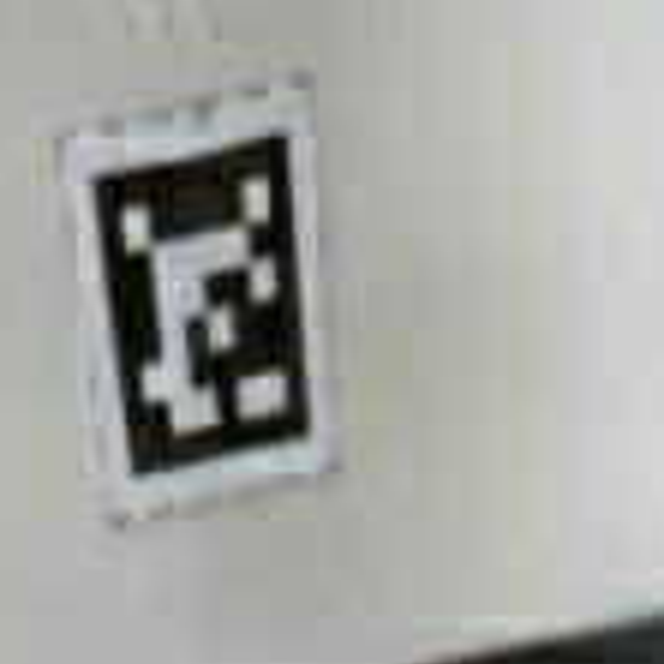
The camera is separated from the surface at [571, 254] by 10.0 cm.
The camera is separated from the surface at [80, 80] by 9.1 cm.
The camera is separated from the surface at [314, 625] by 10.8 cm.
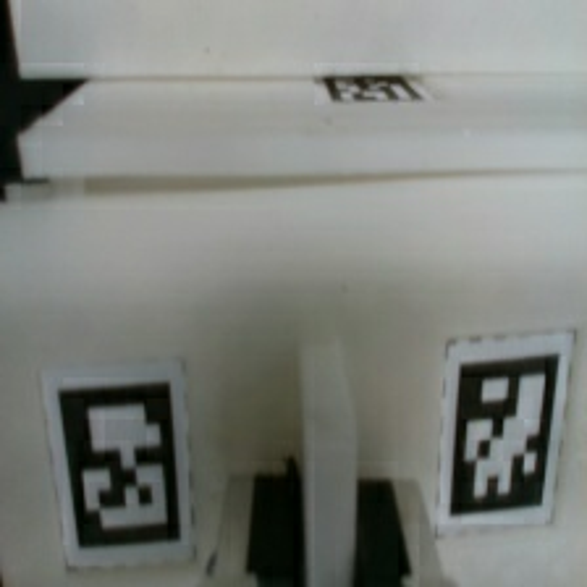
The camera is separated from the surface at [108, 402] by 10.9 cm.
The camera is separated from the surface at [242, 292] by 10.5 cm.
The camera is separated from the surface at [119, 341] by 10.7 cm.
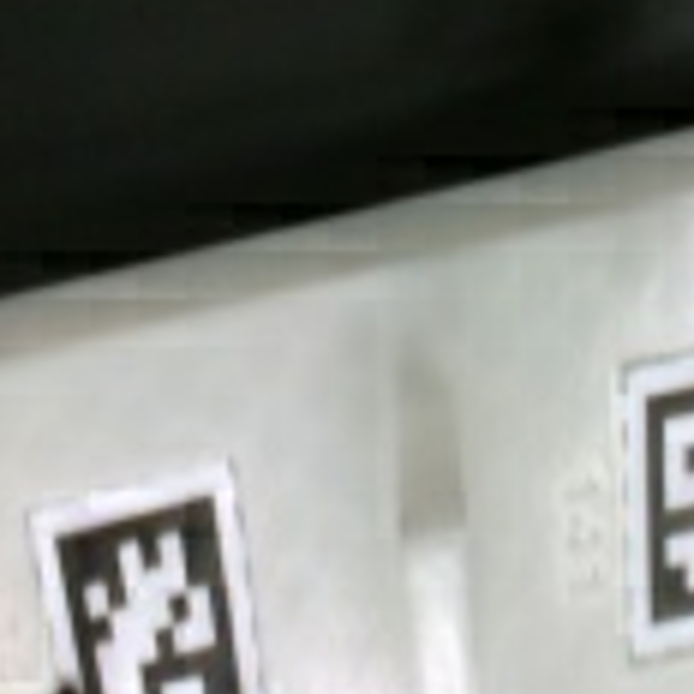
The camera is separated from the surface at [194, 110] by 12.7 cm.
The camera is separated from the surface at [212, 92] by 12.6 cm.
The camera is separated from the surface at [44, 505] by 13.1 cm.
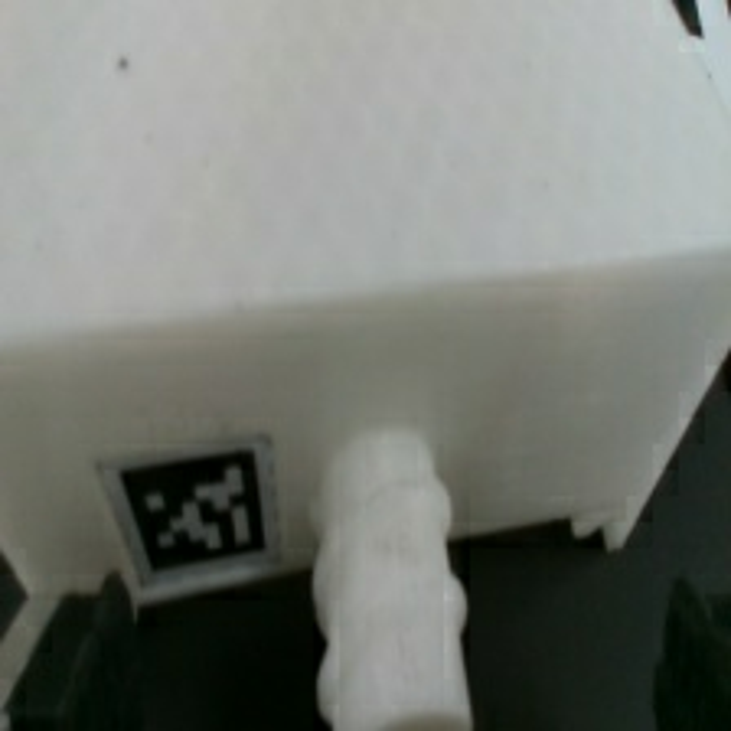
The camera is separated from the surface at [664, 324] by 8.3 cm.
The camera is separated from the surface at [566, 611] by 11.4 cm.
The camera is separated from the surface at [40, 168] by 7.3 cm.
